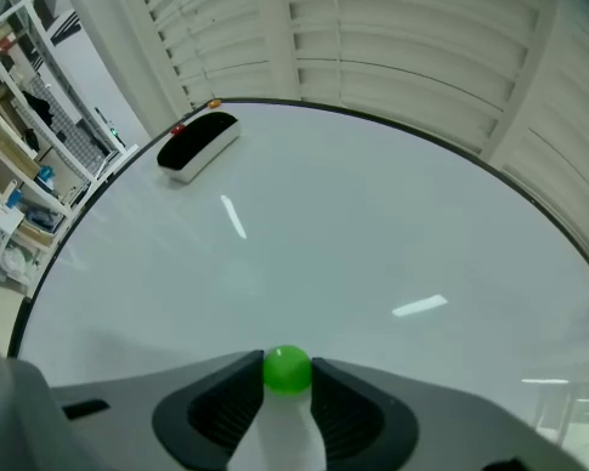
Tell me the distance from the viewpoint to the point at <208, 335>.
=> 110 mm
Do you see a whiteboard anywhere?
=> yes
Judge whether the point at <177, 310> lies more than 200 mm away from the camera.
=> no
